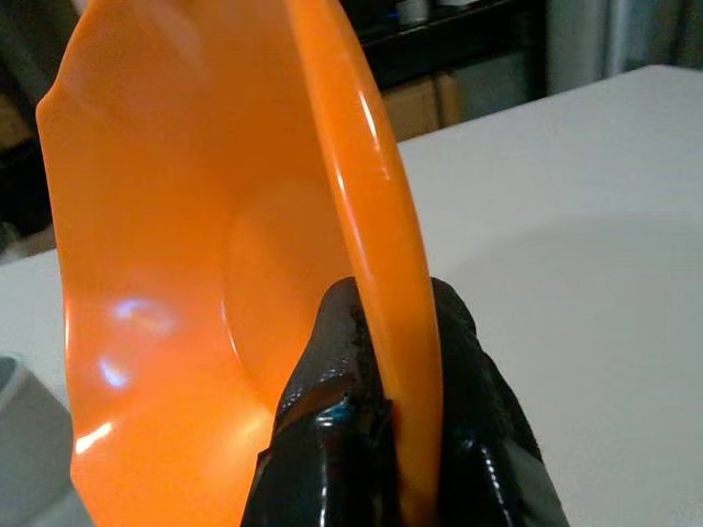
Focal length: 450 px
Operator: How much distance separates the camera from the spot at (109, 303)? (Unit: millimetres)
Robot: Approximately 189mm.
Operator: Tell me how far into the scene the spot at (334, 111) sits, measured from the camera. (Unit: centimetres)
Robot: Looks like 6.0cm.
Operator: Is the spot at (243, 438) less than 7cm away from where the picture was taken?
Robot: No
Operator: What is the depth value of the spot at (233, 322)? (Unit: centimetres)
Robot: Roughly 18.1cm from the viewpoint.
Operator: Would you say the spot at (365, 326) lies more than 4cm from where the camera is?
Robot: Yes
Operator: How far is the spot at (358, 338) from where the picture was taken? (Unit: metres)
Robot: It's roughly 0.067m from the lens.
